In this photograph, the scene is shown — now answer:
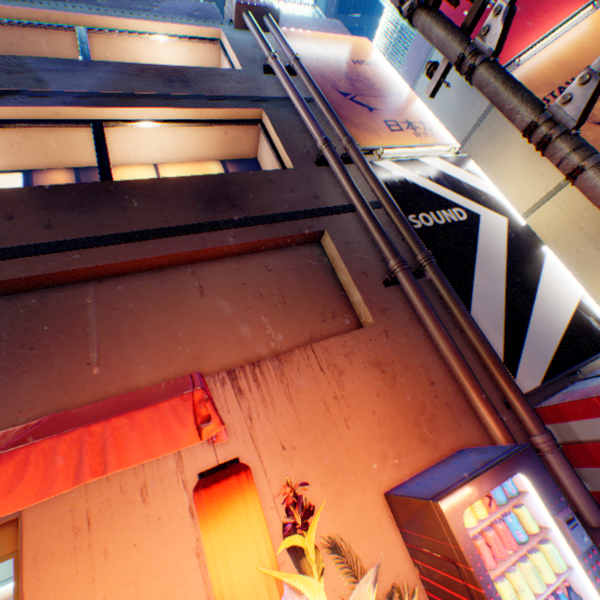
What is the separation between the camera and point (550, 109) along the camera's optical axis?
7.12 feet

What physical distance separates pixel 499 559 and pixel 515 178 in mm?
9068

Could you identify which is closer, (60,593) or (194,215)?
(60,593)

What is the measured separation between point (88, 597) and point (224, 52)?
9046 millimetres

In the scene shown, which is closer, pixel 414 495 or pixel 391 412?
pixel 414 495

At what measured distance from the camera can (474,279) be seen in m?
4.52

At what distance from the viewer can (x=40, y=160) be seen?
5.05 m

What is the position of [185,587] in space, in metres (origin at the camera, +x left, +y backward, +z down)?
(0.90, -2.36, 2.26)

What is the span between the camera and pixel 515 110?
232 cm

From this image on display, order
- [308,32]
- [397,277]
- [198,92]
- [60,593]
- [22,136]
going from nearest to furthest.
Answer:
1. [60,593]
2. [397,277]
3. [22,136]
4. [198,92]
5. [308,32]

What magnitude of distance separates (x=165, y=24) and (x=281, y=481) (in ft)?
29.0

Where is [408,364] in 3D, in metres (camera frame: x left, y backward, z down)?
(-1.36, -3.78, 0.81)

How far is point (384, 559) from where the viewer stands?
2.74 meters

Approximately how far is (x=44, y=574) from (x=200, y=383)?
5.85 feet

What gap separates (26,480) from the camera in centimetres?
172

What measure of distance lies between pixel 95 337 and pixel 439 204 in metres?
5.48

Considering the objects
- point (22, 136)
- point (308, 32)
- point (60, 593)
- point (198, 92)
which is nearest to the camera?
point (60, 593)

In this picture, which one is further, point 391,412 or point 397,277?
point 397,277

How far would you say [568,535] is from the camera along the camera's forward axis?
2.33 metres

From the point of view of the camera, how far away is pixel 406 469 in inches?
125

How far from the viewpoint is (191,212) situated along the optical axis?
4148 millimetres

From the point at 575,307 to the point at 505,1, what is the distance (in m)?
4.42

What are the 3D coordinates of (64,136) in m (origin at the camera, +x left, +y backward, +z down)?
(3.83, -4.87, -2.65)
